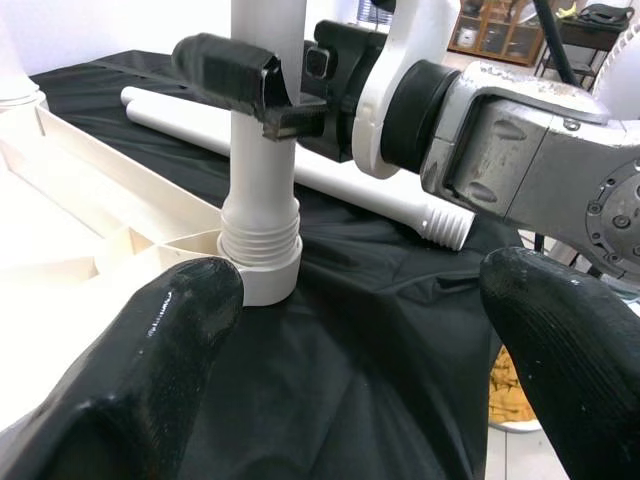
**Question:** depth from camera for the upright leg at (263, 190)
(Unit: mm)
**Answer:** 219 mm

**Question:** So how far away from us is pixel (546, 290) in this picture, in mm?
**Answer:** 75 mm

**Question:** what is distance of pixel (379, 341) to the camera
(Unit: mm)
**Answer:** 257 mm

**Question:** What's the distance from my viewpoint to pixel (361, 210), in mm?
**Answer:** 356 mm

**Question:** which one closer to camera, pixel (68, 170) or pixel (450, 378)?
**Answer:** Pixel (450, 378)

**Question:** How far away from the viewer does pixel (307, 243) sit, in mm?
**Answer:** 314 mm

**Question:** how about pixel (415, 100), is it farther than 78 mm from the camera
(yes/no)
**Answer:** Yes

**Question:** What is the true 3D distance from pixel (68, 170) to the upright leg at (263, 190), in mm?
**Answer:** 176 mm

